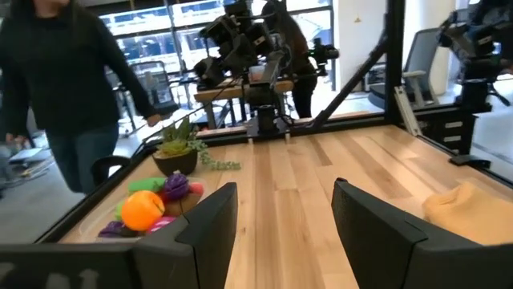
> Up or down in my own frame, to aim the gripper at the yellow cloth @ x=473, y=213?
down
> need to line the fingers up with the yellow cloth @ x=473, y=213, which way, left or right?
right
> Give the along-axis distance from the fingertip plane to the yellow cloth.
about 0.179 meters
